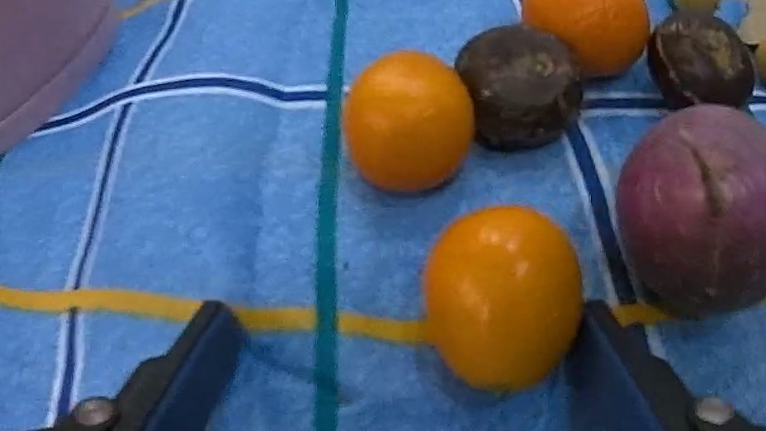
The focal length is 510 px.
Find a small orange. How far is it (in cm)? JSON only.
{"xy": [503, 296], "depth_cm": 9.6}
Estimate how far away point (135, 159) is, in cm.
14.5
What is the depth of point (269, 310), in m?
0.12
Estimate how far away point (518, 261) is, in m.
0.10
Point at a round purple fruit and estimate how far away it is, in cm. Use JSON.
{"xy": [712, 209], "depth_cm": 9.0}
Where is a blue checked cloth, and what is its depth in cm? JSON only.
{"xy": [218, 121], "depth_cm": 15.5}
